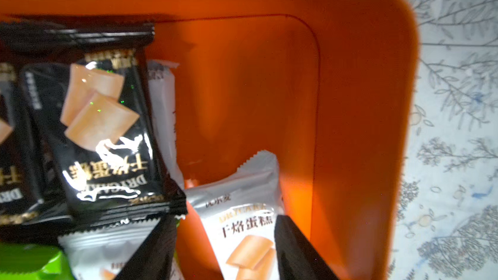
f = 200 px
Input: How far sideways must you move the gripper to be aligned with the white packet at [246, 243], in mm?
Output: right: 12 millimetres
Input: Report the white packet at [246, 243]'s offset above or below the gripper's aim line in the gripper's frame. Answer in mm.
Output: down: 25 millimetres
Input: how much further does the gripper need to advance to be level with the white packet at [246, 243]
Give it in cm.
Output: 0.8 centimetres
